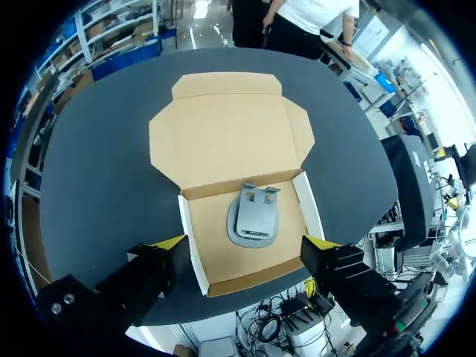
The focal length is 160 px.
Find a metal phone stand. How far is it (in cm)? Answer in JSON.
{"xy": [253, 216], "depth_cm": 23.7}
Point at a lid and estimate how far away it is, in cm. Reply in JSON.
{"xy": [227, 132], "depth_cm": 22.5}
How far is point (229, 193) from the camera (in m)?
0.26
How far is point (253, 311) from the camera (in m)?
0.73
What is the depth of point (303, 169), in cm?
29.9
